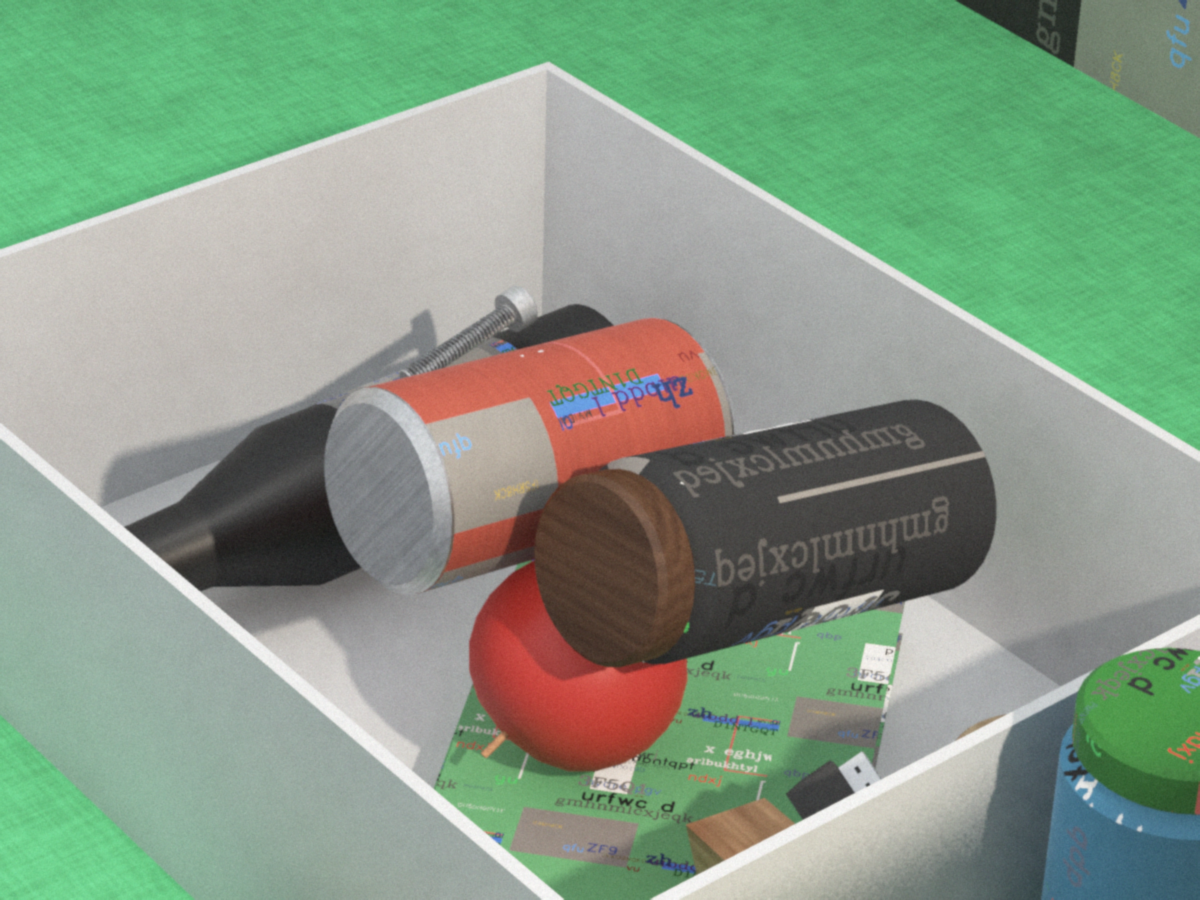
**Question:** camera to the bolt @ (507, 314) distance pls
Use millimeters. Format: JSON
**Answer:** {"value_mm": 1240}

**Question:** From where this photo was taken, how far away is point (7, 375)? Use millimeters. Format: JSON
**Answer:** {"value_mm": 1206}

**Question:** How far from the camera would you say the can @ (506, 445) is? Use millimeters. Format: JSON
**Answer:** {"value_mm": 1061}

